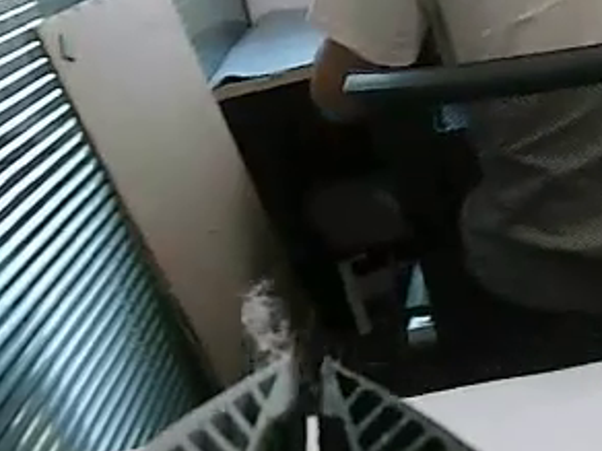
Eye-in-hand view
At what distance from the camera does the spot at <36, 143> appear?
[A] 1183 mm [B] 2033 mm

[A] 1183 mm

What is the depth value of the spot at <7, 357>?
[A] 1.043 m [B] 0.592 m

[A] 1.043 m

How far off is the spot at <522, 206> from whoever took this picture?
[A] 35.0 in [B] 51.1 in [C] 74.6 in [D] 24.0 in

[A] 35.0 in

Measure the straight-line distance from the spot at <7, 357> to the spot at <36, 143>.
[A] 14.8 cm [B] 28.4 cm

[B] 28.4 cm

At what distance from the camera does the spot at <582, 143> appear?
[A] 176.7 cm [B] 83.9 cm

[B] 83.9 cm

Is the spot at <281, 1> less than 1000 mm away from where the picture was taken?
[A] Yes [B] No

[B] No

